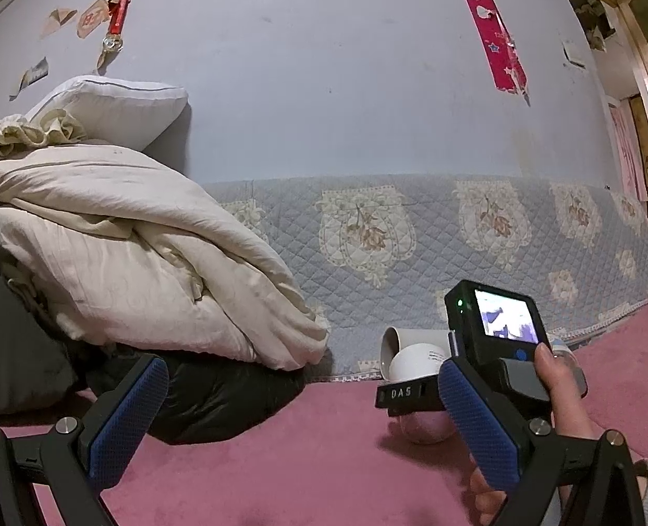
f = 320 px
I need to know which is nearer the camera, the surface at x=310, y=389 or the surface at x=552, y=146.

the surface at x=310, y=389

Can you see whether the surface at x=391, y=100 or the surface at x=25, y=262 is farther from the camera?

the surface at x=391, y=100

Can you tell how far the surface at x=442, y=38 is from the camera (millimeters)?

688mm

please estimate depth for the surface at x=353, y=325
Answer in millimeters.

570mm

For the log: distance between the surface at x=310, y=389 and the surface at x=391, y=100 (millimeters)?

664mm

What distance separates the surface at x=161, y=19 from the camera (millimeters)?

670mm

How far is the surface at x=552, y=146 away from the surface at x=353, y=325 (millimeters)?

774mm

